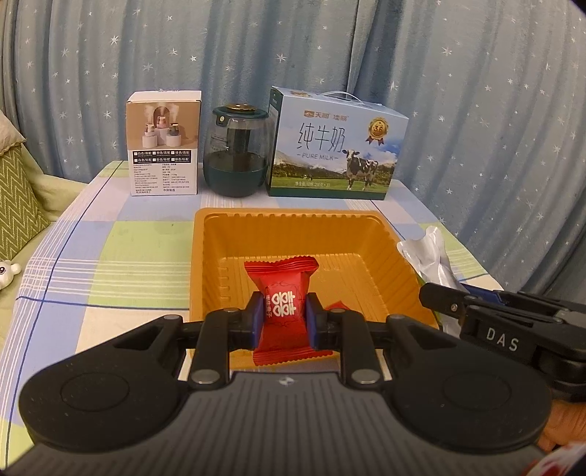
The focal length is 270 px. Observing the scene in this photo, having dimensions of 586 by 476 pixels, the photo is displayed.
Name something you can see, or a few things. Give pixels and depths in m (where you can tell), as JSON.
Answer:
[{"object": "orange plastic tray", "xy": [216, 249], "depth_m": 0.359}, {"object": "white product box", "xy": [163, 147], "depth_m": 0.432}, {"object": "dark green glass jar", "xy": [236, 154]}, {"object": "packet", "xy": [429, 256], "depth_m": 0.196}, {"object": "red wrapped candy", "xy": [282, 293], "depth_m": 0.146}, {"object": "blue milk carton box", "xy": [337, 147], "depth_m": 0.509}]

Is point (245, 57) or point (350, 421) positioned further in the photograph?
point (245, 57)

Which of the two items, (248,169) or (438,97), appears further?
(438,97)

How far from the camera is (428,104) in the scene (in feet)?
2.117

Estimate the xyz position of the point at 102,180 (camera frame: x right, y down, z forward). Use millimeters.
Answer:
(-403, -113, 495)

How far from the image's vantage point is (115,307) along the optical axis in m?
0.275

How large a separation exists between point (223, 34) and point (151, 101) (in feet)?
1.269

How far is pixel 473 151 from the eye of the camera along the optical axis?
689 mm

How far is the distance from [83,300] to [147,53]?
2.432 feet

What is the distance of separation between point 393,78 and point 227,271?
0.616 m

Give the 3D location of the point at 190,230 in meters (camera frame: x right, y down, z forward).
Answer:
(-0.151, -0.003, 0.414)

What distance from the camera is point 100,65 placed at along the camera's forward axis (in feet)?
2.010

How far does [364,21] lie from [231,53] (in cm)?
35.9

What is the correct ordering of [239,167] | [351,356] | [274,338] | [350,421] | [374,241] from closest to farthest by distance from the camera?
[350,421], [351,356], [274,338], [374,241], [239,167]

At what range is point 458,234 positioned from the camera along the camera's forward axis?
2.791 feet

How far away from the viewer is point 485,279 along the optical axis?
0.426m

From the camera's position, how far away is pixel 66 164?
33.33 inches

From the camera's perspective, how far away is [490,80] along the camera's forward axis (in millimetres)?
546
